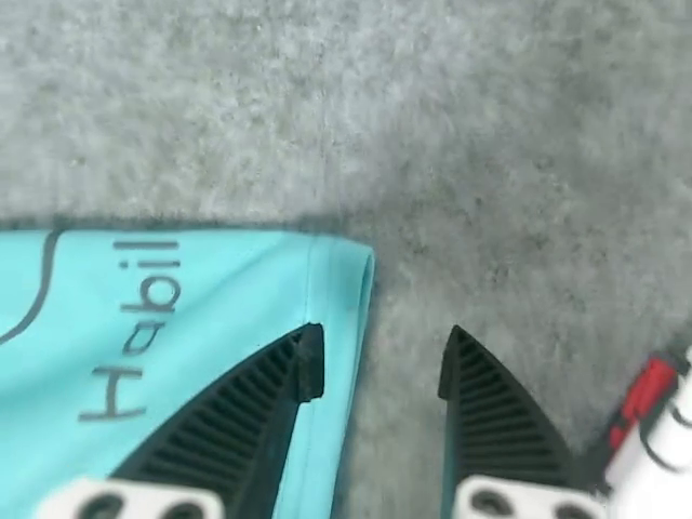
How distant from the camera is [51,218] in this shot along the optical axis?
154 millimetres

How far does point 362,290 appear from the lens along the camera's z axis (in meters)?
0.157

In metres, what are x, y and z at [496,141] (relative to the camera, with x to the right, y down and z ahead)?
(0.044, -0.037, 0.153)

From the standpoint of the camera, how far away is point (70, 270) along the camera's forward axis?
15.2 centimetres

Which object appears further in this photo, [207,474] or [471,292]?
[471,292]

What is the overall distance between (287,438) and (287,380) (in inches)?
0.52

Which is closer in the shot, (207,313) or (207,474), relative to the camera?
(207,474)

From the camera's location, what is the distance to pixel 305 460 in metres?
0.166

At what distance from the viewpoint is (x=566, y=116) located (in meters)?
0.153

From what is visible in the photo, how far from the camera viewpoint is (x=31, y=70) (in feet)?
0.480

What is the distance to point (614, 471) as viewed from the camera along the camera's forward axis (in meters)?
0.156

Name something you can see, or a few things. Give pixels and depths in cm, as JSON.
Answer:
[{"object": "teal shirt", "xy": [204, 324], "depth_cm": 14.5}]

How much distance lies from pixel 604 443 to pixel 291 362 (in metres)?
0.121

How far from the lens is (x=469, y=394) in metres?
0.103

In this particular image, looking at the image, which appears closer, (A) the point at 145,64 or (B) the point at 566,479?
(B) the point at 566,479

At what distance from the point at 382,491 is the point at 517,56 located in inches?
5.96

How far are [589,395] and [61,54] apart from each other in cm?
20.2

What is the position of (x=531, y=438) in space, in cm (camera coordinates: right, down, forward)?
(3.2, 3.3, 9.0)
